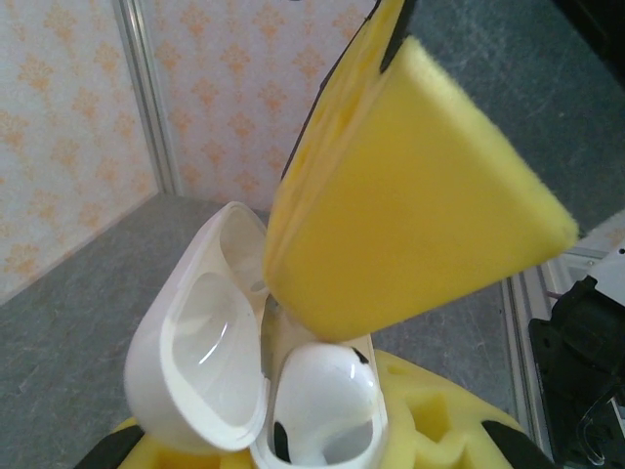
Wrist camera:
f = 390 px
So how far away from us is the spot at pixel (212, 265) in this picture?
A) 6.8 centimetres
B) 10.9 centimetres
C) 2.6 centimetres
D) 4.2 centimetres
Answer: A)
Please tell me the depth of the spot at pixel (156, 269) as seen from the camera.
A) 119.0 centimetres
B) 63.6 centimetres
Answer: B)
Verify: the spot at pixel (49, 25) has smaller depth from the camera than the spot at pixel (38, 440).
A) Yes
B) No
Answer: B)
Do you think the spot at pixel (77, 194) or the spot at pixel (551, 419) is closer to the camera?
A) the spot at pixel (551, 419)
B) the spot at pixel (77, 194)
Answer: A)
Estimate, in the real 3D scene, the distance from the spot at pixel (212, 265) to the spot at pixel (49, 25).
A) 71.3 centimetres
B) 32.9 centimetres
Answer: A)
